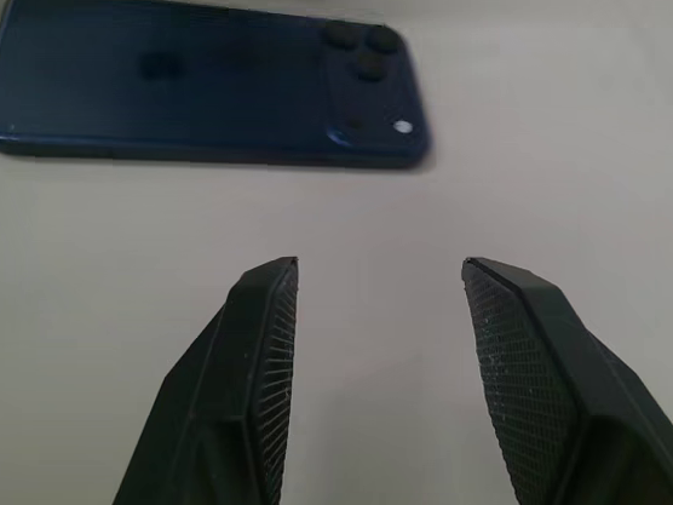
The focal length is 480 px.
Could you estimate how far the spot at pixel [548, 348] is from the camera? A rough figure will do. Don't use digits.
=> Six centimetres
Would you say the spot at pixel [243, 376] sits under 10 centimetres away from the camera? Write 1 for yes and 0 for no.
=> 1
So how far away from us is the spot at pixel [439, 114] in this picture? A rough figure will do. Don't use digits.
=> Twenty centimetres
Please estimate how far the spot at pixel [329, 112] lies from the spot at pixel [243, 492]. A rough figure will do. Don't use digits.
=> Fourteen centimetres
Figure out whether the spot at pixel [243, 492] or the spot at pixel [329, 112] is nearer the camera.
=> The spot at pixel [243, 492]
Distance of the spot at pixel [153, 161] from the lens? A rough figure will do. Don't use digits.
=> Sixteen centimetres
Can you estimate how far the spot at pixel [439, 114] is from the spot at pixel [243, 376]? A rough figure will do. Don't use digits.
=> Seventeen centimetres
